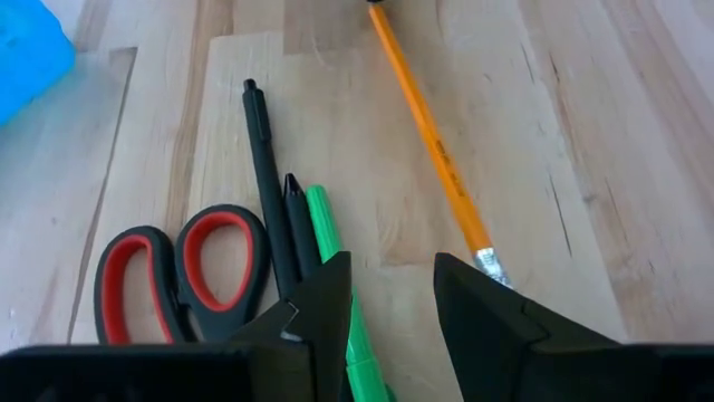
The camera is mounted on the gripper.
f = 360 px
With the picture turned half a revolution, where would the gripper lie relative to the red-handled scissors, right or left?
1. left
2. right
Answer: 1
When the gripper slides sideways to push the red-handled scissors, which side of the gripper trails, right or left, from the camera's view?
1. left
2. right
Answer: 2
